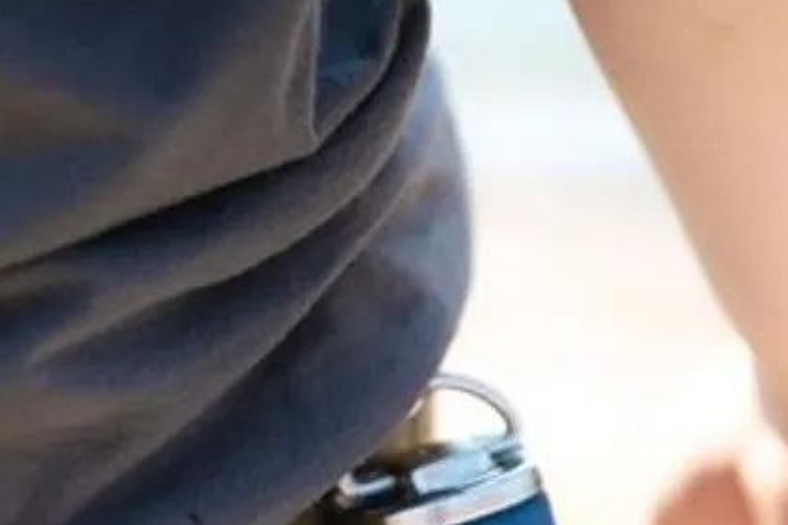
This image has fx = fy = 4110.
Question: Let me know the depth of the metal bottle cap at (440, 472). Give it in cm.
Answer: 108.4 cm.

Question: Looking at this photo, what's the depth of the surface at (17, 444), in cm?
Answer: 97.1 cm.

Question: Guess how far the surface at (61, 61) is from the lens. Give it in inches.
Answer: 36.7 in.

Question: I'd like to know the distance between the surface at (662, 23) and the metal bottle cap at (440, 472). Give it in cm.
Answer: 13.1 cm.

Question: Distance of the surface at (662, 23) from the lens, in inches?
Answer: 42.2 in.

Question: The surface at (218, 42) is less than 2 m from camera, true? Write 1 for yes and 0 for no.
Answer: 1

